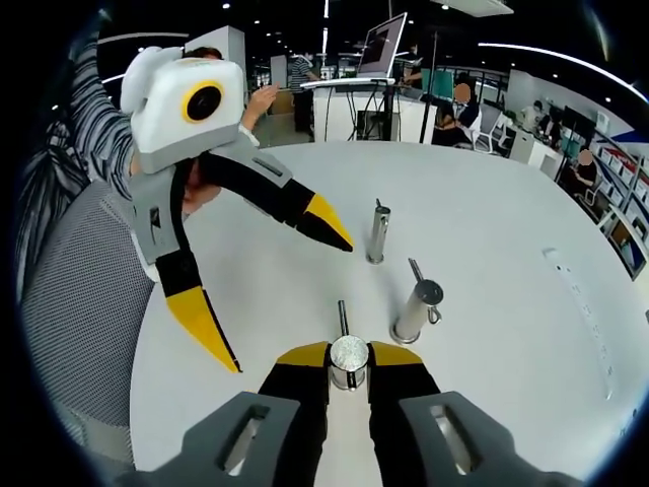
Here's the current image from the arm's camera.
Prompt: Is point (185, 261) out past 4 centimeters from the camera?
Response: Yes

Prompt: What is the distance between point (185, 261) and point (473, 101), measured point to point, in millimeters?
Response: About 2529 millimeters

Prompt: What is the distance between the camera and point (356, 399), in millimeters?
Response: About 128 millimeters

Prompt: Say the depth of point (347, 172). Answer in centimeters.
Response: About 37.1 centimeters

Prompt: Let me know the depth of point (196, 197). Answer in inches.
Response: About 5.8 inches

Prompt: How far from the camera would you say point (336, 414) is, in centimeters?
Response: About 12.0 centimeters

